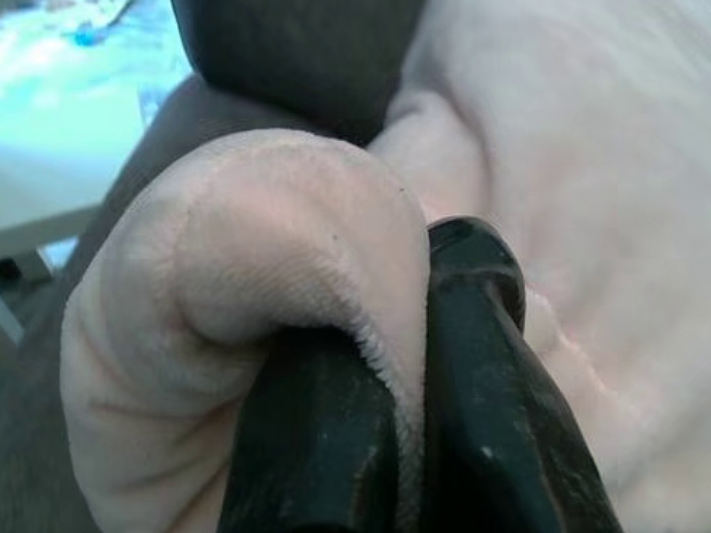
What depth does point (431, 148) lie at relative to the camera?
0.125 metres

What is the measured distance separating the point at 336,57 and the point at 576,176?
1.353 ft

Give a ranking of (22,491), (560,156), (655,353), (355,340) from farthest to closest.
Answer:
(22,491) → (560,156) → (655,353) → (355,340)

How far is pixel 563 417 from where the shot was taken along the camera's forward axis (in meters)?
0.058

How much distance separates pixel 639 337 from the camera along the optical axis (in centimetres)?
10.3

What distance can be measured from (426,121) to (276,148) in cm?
8.2

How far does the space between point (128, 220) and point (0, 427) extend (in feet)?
0.971

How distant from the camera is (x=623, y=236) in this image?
0.116 metres

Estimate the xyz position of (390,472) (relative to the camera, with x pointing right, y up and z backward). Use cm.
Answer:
(0.3, -1.9, -5.7)

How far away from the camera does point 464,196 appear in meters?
0.114

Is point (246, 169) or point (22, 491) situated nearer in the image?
point (246, 169)

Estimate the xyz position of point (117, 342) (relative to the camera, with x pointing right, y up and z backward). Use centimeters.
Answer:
(-3.0, -1.0, -7.5)

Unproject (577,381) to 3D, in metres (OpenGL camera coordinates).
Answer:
(0.035, -0.018, -0.095)

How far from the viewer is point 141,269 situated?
6.5cm

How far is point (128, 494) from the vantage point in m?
0.100

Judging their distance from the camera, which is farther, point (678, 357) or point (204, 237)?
point (678, 357)

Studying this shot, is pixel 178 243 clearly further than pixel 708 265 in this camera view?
No

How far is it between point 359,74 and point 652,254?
427 mm

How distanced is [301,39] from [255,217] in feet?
1.563

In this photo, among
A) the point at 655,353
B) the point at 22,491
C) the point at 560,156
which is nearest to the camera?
the point at 655,353

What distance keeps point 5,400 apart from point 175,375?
30.4 centimetres

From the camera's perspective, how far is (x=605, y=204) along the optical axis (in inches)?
4.73

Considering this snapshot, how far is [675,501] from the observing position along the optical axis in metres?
0.095
